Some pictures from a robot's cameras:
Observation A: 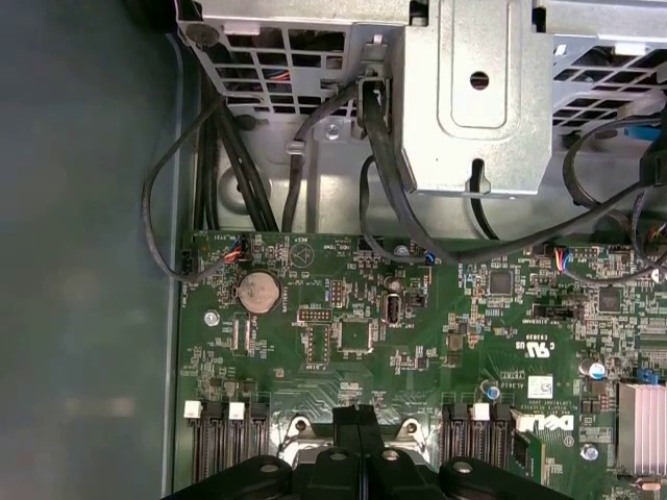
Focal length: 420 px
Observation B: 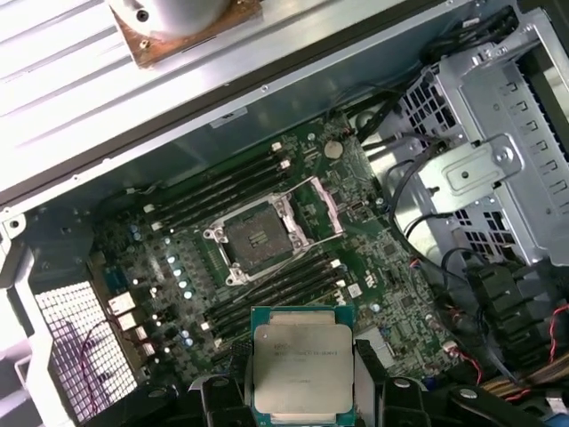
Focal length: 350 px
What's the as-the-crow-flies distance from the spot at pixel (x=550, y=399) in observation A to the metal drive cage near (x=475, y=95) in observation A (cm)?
16.3 cm
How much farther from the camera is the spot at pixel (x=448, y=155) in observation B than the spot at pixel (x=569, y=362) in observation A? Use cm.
8.9 cm
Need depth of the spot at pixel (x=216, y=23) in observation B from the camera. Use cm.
39.8 cm
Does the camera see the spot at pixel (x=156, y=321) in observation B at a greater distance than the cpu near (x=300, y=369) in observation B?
yes
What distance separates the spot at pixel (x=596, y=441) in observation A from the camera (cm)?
21.1 cm
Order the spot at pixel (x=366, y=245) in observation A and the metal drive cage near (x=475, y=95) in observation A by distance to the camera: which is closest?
the metal drive cage near (x=475, y=95) in observation A
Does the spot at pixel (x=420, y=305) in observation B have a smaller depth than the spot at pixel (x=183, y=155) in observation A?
no
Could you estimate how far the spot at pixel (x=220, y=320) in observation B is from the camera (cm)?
37.2 cm
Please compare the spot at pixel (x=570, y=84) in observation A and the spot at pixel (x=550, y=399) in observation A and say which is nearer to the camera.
the spot at pixel (x=570, y=84) in observation A
